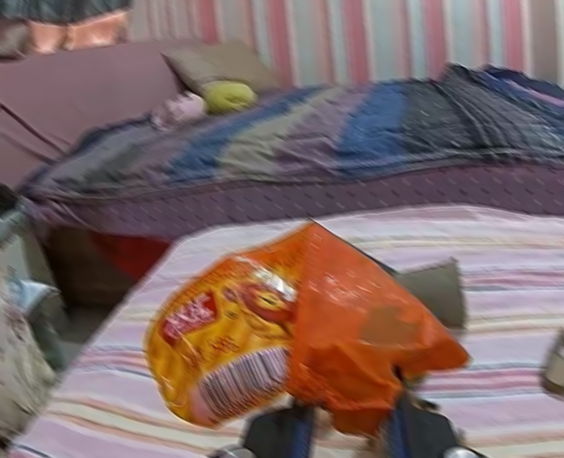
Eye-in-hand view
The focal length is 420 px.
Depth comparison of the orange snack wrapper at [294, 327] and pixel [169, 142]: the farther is pixel [169, 142].
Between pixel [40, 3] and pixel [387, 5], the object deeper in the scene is pixel [387, 5].
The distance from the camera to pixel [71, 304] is 1.47 metres.
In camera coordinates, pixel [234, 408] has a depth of 0.10 metres.
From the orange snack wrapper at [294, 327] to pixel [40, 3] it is 1.94 metres.
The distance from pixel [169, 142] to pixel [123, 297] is 0.53 metres.
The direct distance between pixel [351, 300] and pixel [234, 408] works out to 0.04 metres.
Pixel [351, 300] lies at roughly 0.11 metres from the camera.
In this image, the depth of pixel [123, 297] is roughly 1.35 metres.
